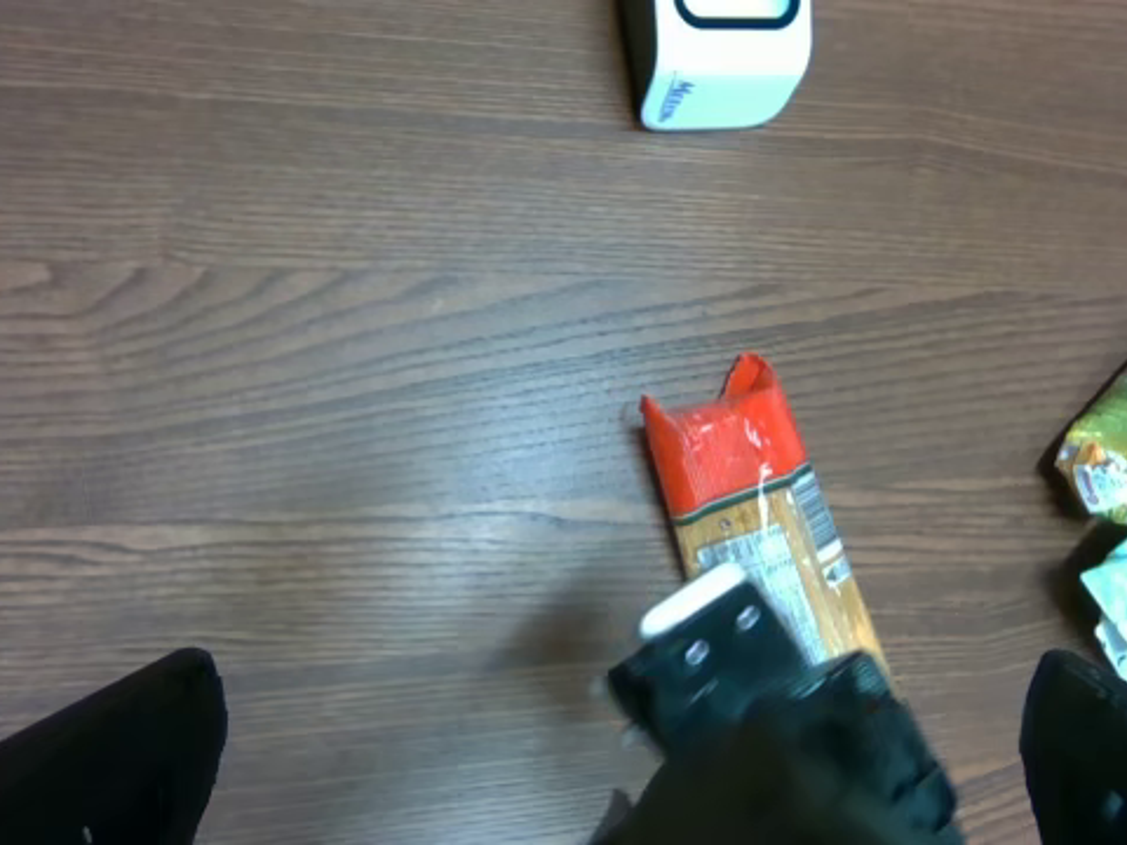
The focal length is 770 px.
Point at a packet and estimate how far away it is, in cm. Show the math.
Position in the image: (740, 489)
Endpoints: (681, 558), (824, 504)
Size in the image = √((824 - 681)² + (558 - 504)²) = 153 px
Physical size ≈ 8.2 cm
Distance = focal length × physical size / size in the image = 770 × 8.2 / 153 = 41.3 cm
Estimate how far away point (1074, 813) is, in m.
0.08
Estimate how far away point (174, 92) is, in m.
0.38
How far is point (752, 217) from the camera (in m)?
0.45
